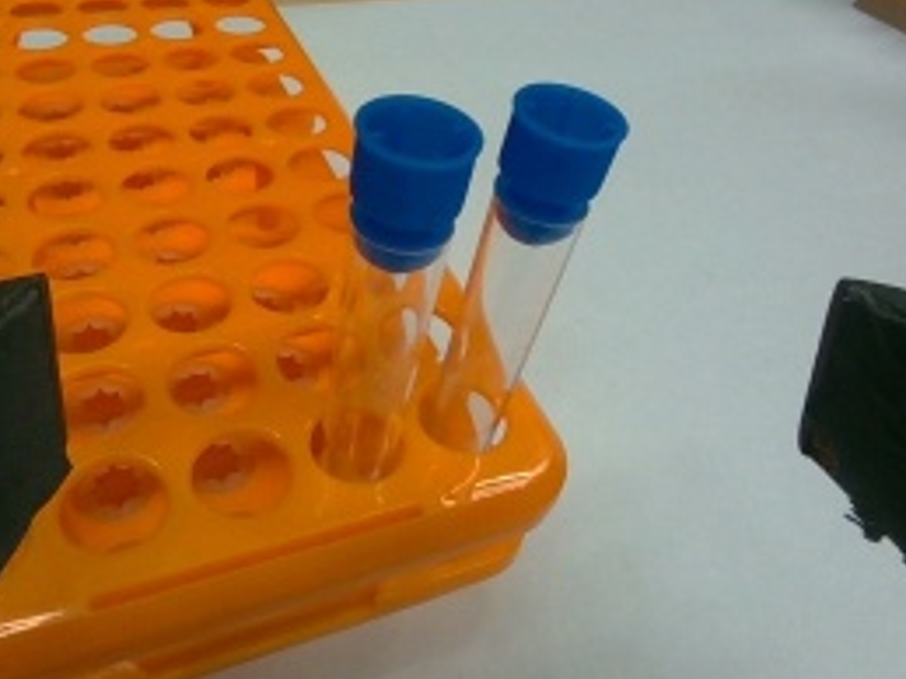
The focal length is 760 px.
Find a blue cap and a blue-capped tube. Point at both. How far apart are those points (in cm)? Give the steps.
Blue cap: pixel (418, 141), depth ≈ 9.8 cm
Blue-capped tube: pixel (568, 127), depth ≈ 10.8 cm
Offset across the image ≈ 2.2 cm
Depth offset = 10.8 - 9.8 = 1.0 cm
Distance = sqrt(offset across the image^2 + depth offset^2) = sqrt(2.2^2 + 1.0^2) = 2.4 cm
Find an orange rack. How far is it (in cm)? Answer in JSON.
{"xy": [120, 162], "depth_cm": 20.5}
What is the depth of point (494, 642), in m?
0.168
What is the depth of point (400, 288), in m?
0.109
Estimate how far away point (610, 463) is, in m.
0.207
